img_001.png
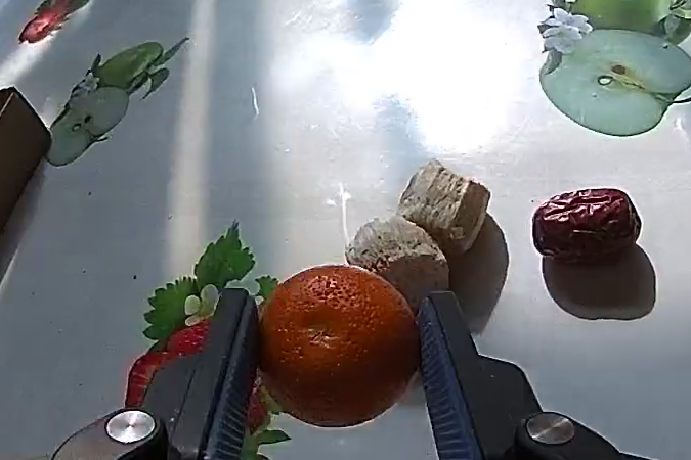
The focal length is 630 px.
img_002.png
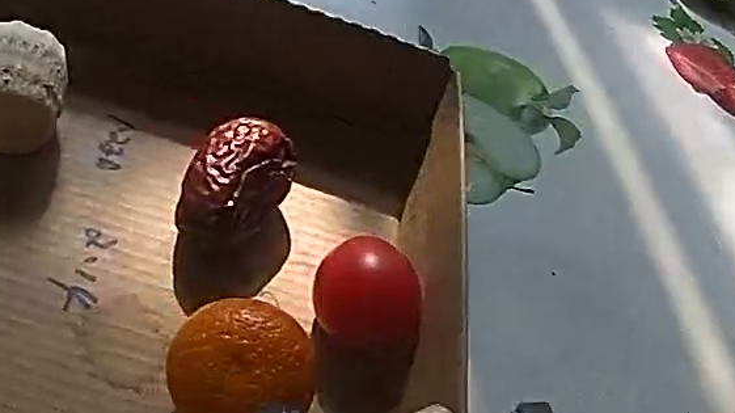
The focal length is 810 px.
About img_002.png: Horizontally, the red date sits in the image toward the left.
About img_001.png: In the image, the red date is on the right.
